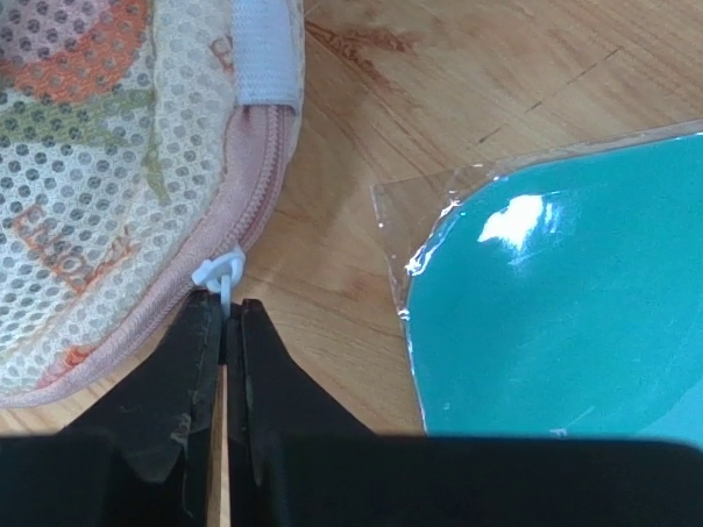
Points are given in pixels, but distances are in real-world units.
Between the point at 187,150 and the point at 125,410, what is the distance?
58 mm

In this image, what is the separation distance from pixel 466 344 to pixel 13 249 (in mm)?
96

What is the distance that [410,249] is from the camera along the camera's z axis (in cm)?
16.7

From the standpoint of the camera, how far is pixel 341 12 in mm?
158

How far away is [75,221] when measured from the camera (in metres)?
0.132

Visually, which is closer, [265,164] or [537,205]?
[265,164]

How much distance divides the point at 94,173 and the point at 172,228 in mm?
17

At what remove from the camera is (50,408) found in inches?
7.33

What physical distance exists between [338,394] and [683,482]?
14.1cm

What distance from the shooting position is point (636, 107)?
0.513 feet

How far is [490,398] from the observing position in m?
0.170

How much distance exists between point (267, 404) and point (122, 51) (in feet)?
0.235

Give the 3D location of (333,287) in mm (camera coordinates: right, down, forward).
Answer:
(-5, 5, 170)

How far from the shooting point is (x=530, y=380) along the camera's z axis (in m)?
0.169

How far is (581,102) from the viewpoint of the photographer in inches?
6.19

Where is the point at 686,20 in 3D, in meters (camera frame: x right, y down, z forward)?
(0.063, -0.047, 0.152)

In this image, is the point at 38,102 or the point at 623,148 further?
the point at 623,148

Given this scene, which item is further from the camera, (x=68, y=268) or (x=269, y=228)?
(x=269, y=228)

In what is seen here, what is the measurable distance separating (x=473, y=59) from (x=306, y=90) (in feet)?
0.114

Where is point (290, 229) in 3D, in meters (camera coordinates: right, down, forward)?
(-0.014, -0.008, 0.169)

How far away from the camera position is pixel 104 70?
126 millimetres
